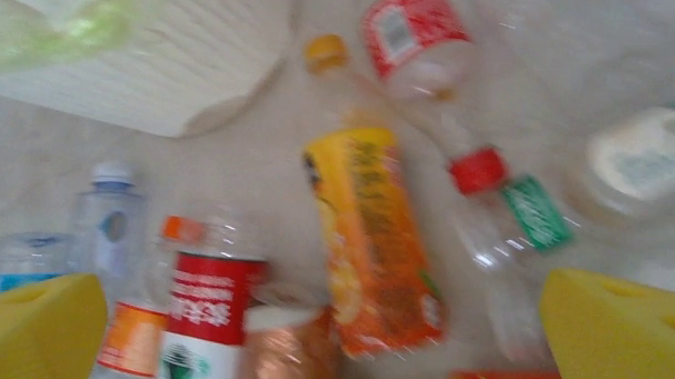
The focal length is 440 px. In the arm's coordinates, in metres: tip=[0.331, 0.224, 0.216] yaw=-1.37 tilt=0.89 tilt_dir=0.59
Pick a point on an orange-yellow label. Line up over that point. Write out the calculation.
Orange-yellow label: at (369, 239)
Where the gripper would land: (461, 288)
Gap right in the picture ≈ -0.037 m
Gap up in the picture ≈ 0.026 m
Picture right, in the arm's axes = (cos(yaw), sin(yaw)) = (cos(-1.37), sin(-1.37)) = (0.199, -0.980)
Picture up, in the arm's axes = (-sin(yaw), cos(yaw)) = (0.980, 0.199)
Move = gap right × picture right + gap up × picture up = -0.037 × (0.199, -0.980) + 0.026 × (0.980, 0.199) = (0.018, 0.041) m
Target = tip + move = (0.331, 0.224) + (0.018, 0.041) = (0.349, 0.265) m
Length of the move = √(0.018² + 0.041²) = 0.045 m
Lined up before moving (within 0.02 m)? 0.045 ≥ 0.02, so no
